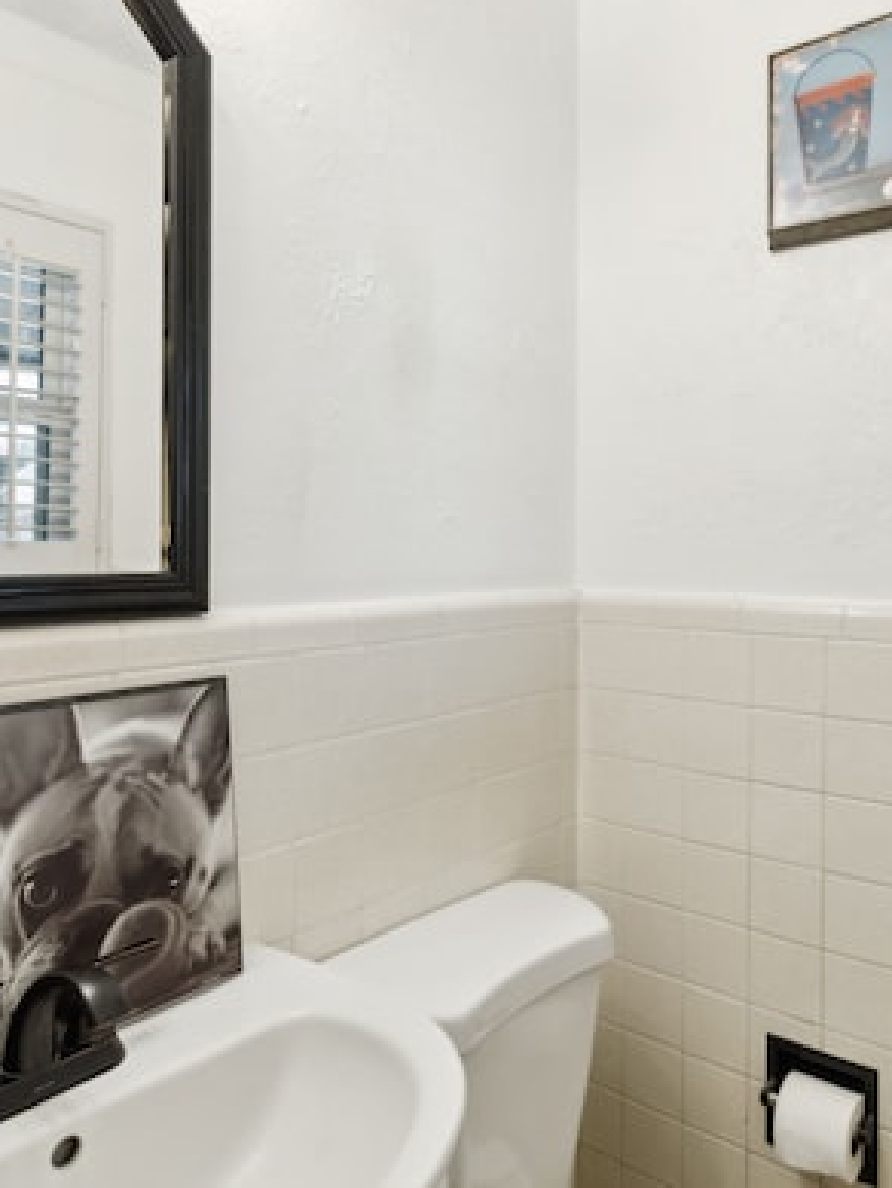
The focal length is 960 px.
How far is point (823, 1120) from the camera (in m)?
1.293
